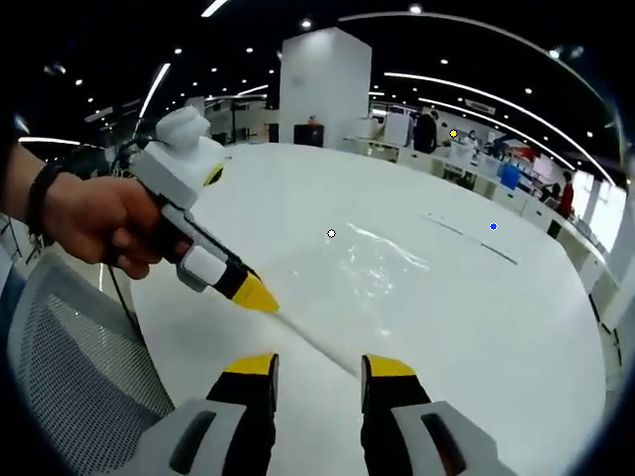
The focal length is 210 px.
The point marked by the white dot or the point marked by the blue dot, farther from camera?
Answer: the point marked by the blue dot
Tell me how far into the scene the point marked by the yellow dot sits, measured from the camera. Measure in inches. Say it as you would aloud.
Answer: one hundred thirty-nine inches
